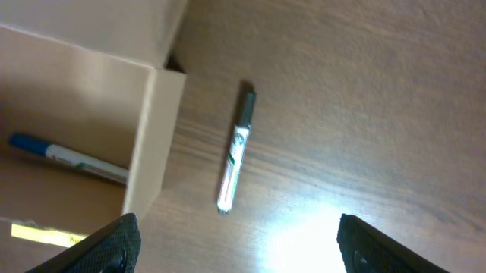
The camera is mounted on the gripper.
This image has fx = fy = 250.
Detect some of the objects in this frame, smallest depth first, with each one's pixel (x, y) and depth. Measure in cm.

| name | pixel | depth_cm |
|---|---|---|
| cardboard box | [143, 32] | 16.0 |
| whiteboard marker | [33, 145] | 25.2 |
| whiteboard marker | [242, 130] | 25.3 |
| cardboard box | [121, 111] | 25.9 |

